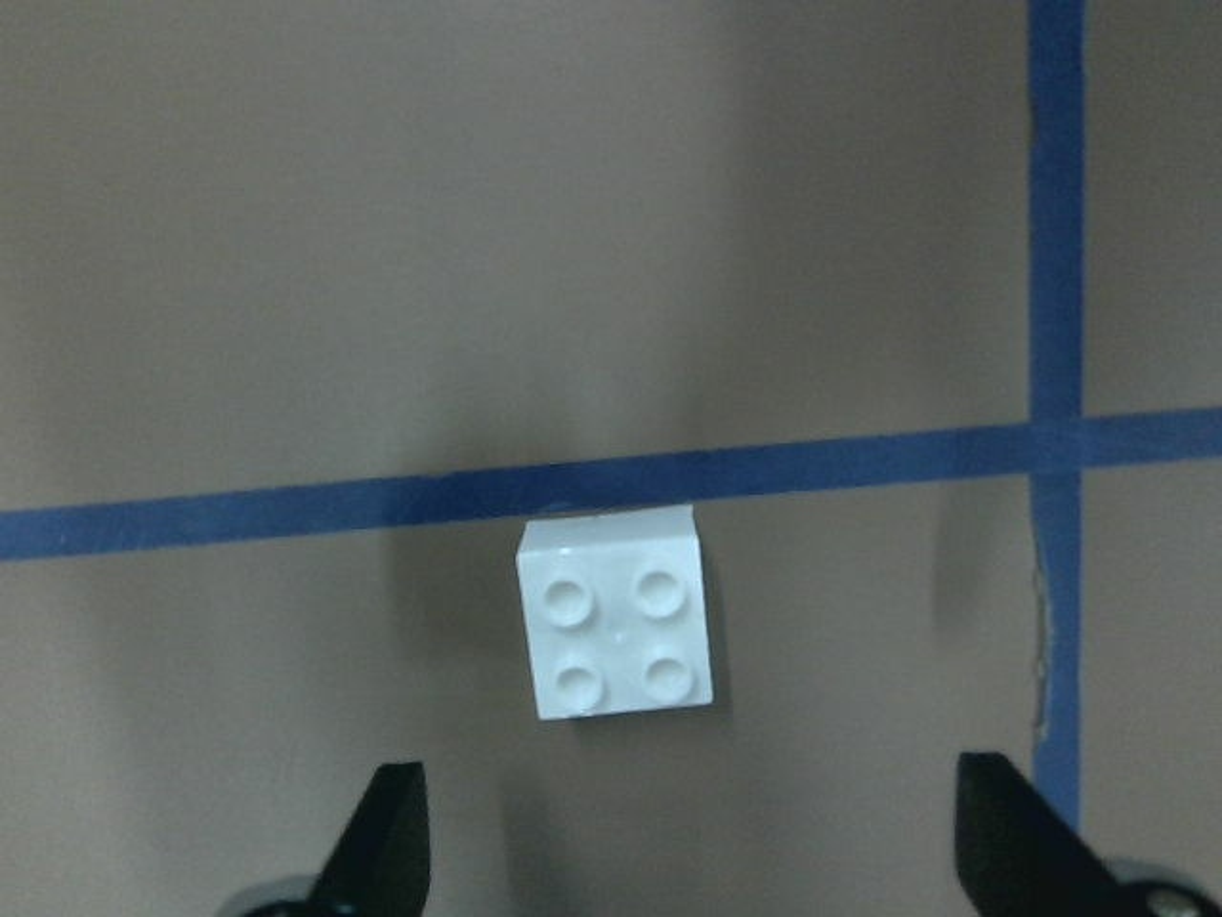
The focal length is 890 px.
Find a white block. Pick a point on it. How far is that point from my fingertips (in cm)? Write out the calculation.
Where the fingertips would meet: pixel (684, 779), depth ≈ 16.0 cm
White block: pixel (613, 587), depth ≈ 15.6 cm
Ahead = object depth - fingertip depth = 15.6 - 16.0 = -0.4 cm
Right of the fingertips ≈ -1.3 cm
Down from the fingertips ≈ -3.5 cm
Total distance = √(ahead² + right² + down²) = √((-0.4)² + (-1.3)² + (-3.5)²) = 3.8 cm
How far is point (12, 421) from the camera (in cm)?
17.0
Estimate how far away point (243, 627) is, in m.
0.178
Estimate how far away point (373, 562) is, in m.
0.176
